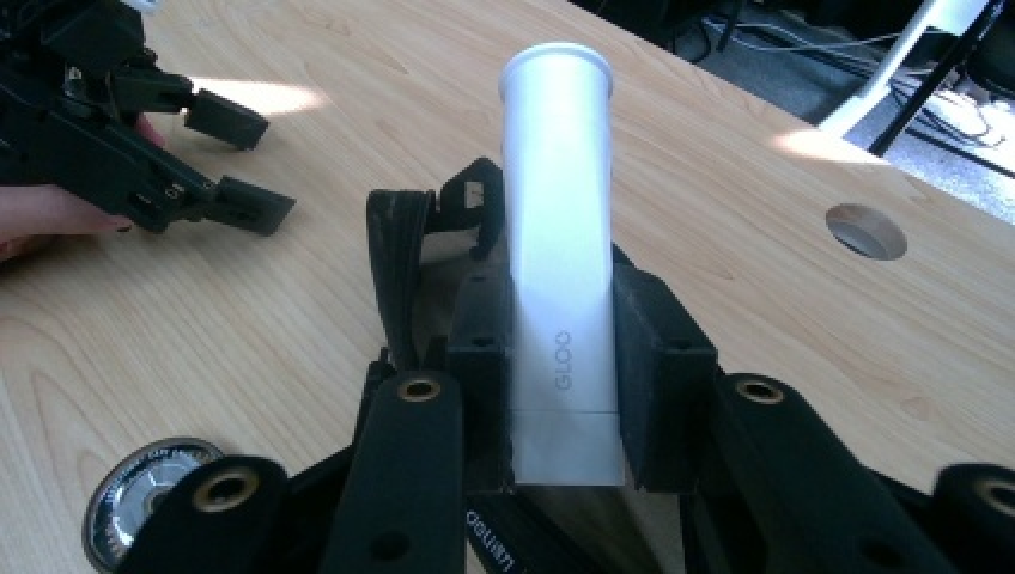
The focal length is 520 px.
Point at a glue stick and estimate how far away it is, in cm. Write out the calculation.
Position in the image: (556, 226)
Endpoints: (510, 266), (611, 263)
Span in pixels = sqrt((611 - 510)^2 + (266 - 263)^2) = 101 px
True span: about 2.1 cm
Distance = focal length * true span / span in pixels = 520 * 2.1 / 101 = 10.8 cm
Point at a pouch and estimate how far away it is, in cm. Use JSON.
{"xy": [400, 257], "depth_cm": 19.1}
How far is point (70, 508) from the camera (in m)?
0.195
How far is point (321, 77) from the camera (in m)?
0.380
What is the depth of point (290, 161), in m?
0.322
